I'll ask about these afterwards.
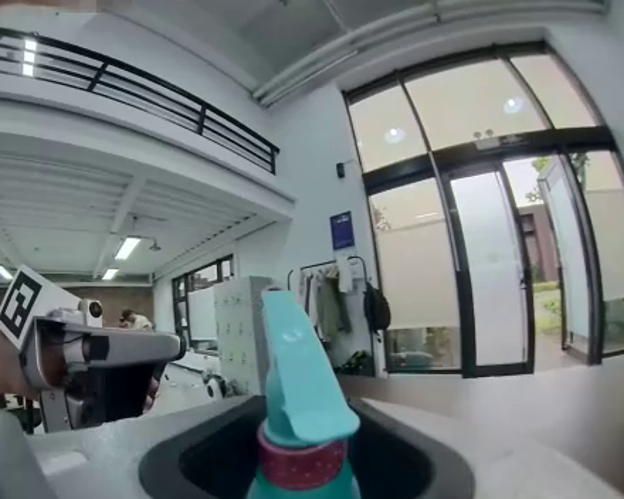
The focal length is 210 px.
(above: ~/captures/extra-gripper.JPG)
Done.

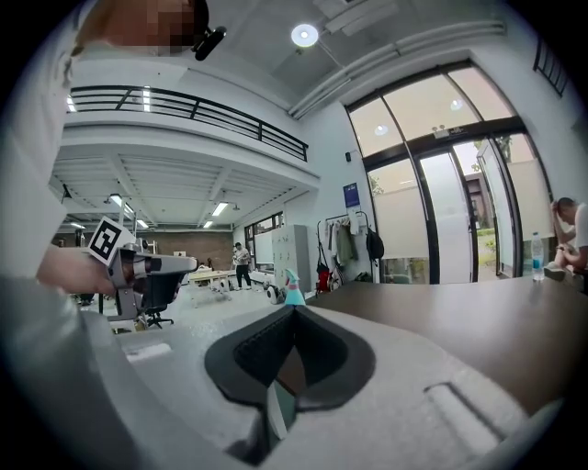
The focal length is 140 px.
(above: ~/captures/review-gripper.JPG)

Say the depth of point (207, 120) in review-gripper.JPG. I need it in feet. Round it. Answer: 5
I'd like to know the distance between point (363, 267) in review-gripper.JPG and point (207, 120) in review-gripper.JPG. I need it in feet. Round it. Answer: 12
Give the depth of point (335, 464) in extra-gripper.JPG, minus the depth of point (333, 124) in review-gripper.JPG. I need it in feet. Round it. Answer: -9
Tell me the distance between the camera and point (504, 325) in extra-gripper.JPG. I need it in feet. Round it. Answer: 6
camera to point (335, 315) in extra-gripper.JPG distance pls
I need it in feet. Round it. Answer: 7
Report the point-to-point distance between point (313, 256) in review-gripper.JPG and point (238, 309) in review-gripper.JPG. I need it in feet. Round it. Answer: 7
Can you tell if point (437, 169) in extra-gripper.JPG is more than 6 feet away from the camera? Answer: Yes.
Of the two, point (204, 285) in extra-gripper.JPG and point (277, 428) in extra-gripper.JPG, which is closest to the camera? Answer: point (277, 428) in extra-gripper.JPG
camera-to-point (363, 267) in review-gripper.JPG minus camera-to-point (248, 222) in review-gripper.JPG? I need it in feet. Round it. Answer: -10
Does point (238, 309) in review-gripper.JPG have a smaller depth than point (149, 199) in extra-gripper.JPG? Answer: No.
